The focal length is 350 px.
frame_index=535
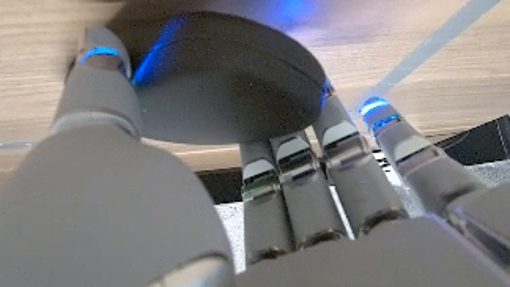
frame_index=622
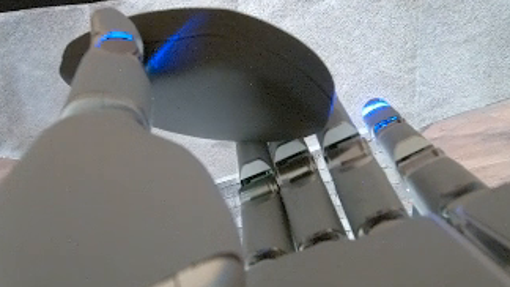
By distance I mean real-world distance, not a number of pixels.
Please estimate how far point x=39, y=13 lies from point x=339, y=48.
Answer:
roughly 0.429 m
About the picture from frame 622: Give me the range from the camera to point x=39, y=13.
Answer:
roughly 0.496 m
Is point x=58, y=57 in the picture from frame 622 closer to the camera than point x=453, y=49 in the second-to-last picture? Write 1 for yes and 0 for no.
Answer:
0
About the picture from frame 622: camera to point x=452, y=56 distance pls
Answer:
roughly 0.447 m
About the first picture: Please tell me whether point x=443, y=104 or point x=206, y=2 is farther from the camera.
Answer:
point x=443, y=104
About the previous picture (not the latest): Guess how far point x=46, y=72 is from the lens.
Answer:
roughly 0.196 m
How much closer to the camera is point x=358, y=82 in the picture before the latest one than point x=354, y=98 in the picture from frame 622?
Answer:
0.193 m
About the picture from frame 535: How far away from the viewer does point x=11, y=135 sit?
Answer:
roughly 0.283 m
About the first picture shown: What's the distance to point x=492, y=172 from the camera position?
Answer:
roughly 0.599 m
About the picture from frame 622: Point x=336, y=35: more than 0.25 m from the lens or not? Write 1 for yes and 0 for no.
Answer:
1
